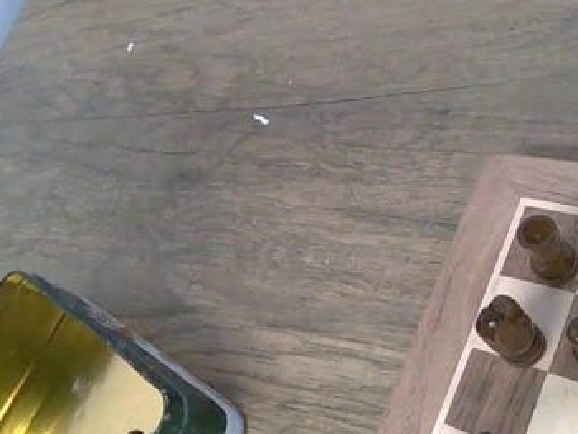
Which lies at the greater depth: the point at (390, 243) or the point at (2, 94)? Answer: The point at (2, 94).
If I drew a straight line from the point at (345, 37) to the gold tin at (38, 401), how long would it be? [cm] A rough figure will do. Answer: 29 cm.
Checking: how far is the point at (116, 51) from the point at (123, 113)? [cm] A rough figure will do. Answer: 7 cm.
